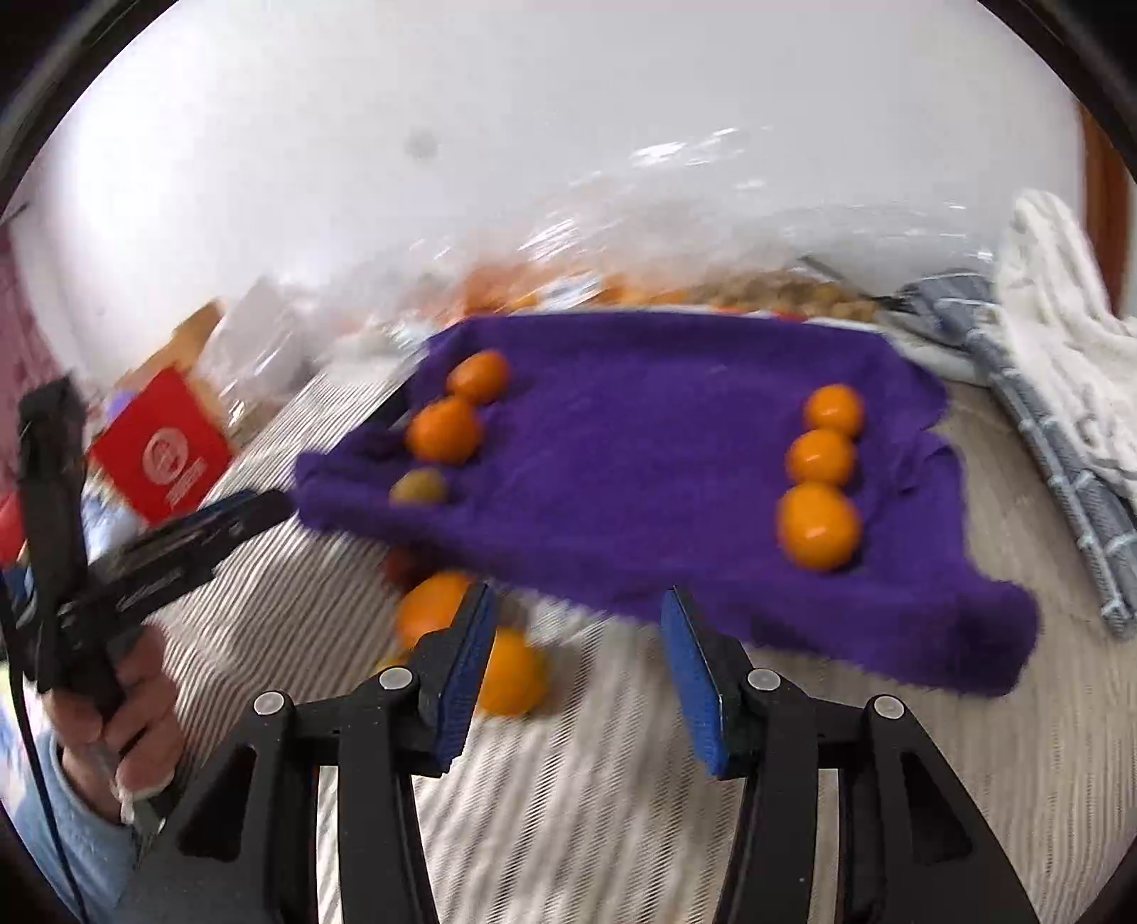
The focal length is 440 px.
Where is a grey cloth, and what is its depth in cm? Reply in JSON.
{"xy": [933, 306], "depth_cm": 23.3}
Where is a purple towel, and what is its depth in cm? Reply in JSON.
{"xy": [625, 473], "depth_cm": 22.6}
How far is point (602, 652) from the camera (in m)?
0.16
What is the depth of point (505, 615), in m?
0.18
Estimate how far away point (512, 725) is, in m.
0.15
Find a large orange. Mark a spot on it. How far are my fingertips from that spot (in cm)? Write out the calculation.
Where the fingertips would meet: at (580, 604), depth: about 12.9 cm
Large orange: at (444, 434), depth: about 24.2 cm
Forward = object depth - fingertip depth = 24.2 - 12.9 = 11.3 cm
Right of the fingertips: about -7.7 cm
Down from the fingertips: about -6.4 cm
Total distance = sqrt(forward^2 + right^2 + down^2) = sqrt(11.3^2 + (-7.7)^2 + (-6.4)^2) = 15.1 cm
